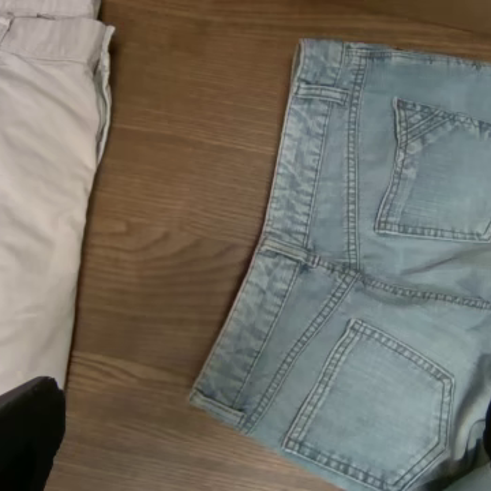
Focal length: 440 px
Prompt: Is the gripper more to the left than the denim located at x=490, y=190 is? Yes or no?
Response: yes

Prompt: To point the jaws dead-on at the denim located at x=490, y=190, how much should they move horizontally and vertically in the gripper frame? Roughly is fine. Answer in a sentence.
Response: The alignment correction needed for the denim located at x=490, y=190 in the gripper frame is 20 centimetres right and 6 centimetres down.

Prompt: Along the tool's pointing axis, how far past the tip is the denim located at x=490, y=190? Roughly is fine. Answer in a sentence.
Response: Along the tool axis, the denim located at x=490, y=190 sits beyond the tool tip by 32 centimetres.

